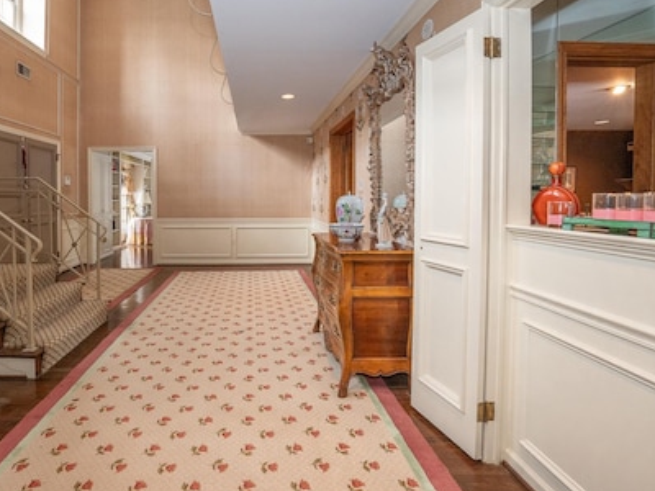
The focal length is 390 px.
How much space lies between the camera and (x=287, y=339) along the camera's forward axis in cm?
350

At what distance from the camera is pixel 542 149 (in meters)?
2.97

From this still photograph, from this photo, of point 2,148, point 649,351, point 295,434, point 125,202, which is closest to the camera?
point 649,351

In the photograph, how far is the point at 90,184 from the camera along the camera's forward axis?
6.35 meters

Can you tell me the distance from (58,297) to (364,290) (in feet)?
8.87

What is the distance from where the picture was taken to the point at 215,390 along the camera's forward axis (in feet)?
8.29

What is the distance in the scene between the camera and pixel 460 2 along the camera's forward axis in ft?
7.18

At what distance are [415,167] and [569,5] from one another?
149 cm

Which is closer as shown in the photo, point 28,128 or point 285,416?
point 285,416

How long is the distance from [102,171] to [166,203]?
148cm

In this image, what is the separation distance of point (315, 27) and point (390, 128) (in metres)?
1.03

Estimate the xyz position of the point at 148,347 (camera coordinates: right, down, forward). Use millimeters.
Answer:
(-1499, 843, 3105)

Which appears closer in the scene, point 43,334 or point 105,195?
point 43,334

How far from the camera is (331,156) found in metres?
5.69

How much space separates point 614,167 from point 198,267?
641 centimetres

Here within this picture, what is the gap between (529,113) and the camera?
1.92 meters

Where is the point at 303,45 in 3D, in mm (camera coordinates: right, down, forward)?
(-217, -1682, 3155)

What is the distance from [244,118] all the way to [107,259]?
3.98 m

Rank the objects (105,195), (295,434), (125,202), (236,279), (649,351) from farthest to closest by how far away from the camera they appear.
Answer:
(125,202) → (105,195) → (236,279) → (295,434) → (649,351)

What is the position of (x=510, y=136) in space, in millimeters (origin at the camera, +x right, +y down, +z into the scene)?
(784, -500, 1915)

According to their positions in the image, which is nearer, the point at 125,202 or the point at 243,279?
the point at 243,279

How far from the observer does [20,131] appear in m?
4.51

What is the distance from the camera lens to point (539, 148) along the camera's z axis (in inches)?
118
